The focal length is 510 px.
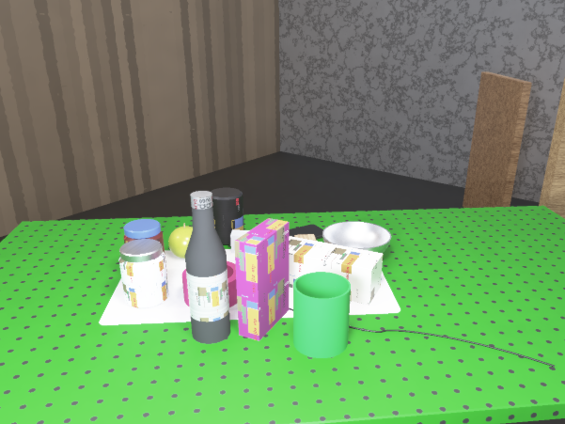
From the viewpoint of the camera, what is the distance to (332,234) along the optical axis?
1.100 metres

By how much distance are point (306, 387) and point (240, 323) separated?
159 millimetres

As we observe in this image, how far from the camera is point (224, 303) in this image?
77.4 centimetres

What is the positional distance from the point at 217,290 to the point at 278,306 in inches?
4.76

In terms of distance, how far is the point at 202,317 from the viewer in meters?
0.768

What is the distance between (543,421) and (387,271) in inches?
38.28

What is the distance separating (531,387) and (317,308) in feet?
1.027

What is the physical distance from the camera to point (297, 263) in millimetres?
920

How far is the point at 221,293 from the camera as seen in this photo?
76.4 cm

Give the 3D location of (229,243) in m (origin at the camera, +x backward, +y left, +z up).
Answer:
(-1.120, 0.114, -0.070)

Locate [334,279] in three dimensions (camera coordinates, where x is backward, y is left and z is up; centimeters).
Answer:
(-78.3, -7.9, -10.5)

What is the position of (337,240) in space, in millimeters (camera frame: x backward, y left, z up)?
(-1104, -120, -62)

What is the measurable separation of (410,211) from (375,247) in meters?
0.363

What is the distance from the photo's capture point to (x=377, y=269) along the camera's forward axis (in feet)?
2.936

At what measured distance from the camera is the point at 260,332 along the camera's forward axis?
78.7 centimetres

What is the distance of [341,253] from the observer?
3.009 feet

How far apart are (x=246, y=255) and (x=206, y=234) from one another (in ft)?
0.212

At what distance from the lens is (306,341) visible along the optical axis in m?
0.743
